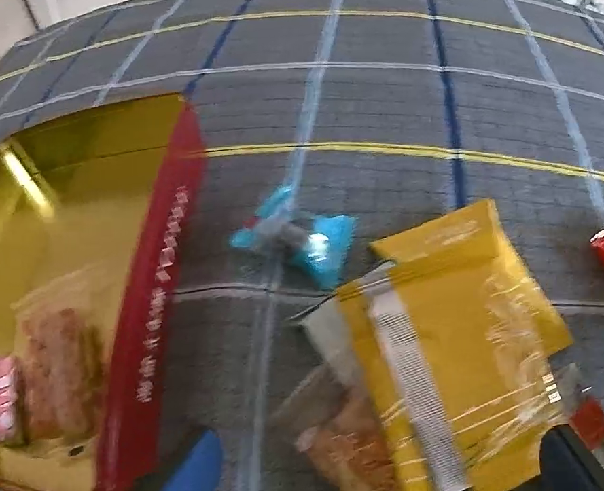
Report the point-to-point distance between the spot at x=459, y=375 and the yellow packs near x=452, y=341. Write numbers in words.
Thirteen millimetres

How far is the yellow packs near x=452, y=341 from where the picture was taken? Write numbers in words.
One hundred forty-three millimetres

Of the spot at x=403, y=397 and the spot at x=275, y=445, which has the smaller depth?
The spot at x=403, y=397

If I drew a straight line from the spot at x=62, y=438 to the spot at x=275, y=445, how long would it be? Write numbers in words.
One hundred fourteen millimetres

Depth estimate for the spot at x=329, y=451, please. Write numbers in words.
One hundred fifty-four millimetres

Is the spot at x=62, y=438 farther from the camera than the spot at x=459, y=375?
Yes

Tell me the distance from the camera to the spot at x=49, y=235. Write numbers in words.
Two hundred sixty-eight millimetres

What distance is the spot at x=389, y=330 from the camera at? Write numbers in words.
One hundred fifty millimetres

